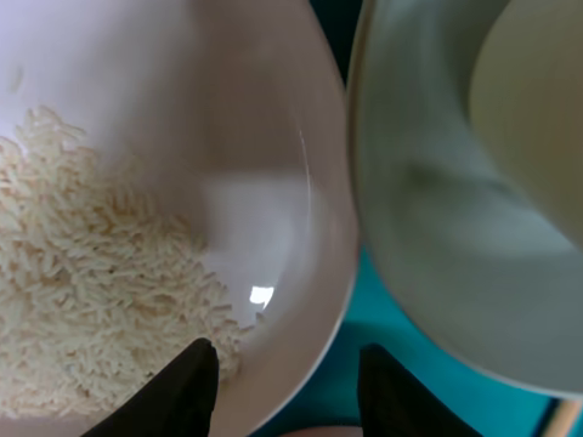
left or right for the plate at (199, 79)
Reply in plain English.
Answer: I'd say left.
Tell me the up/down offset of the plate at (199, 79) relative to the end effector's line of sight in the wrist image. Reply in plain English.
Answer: It's 6.0 centimeters up.
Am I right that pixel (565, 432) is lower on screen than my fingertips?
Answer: Yes.
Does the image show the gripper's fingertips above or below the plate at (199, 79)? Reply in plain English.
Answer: The gripper's fingertips appear below the plate at (199, 79) in the image.
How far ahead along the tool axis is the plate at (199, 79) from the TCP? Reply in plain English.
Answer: Something like 3.9 centimeters.
